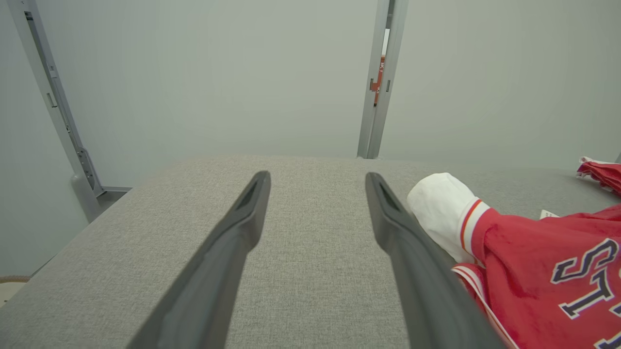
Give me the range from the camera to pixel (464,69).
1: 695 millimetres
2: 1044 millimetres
1: 695 millimetres
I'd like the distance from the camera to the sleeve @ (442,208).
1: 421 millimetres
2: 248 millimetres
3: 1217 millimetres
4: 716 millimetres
2: 248 millimetres
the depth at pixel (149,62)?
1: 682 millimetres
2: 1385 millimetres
1: 682 millimetres
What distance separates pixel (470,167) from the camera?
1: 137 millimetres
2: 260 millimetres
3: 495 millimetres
3: 495 millimetres
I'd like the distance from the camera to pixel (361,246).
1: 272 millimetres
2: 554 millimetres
1: 272 millimetres
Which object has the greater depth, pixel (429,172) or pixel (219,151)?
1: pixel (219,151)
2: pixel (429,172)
1: pixel (219,151)
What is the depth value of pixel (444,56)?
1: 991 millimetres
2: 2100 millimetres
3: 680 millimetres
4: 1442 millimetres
3: 680 millimetres
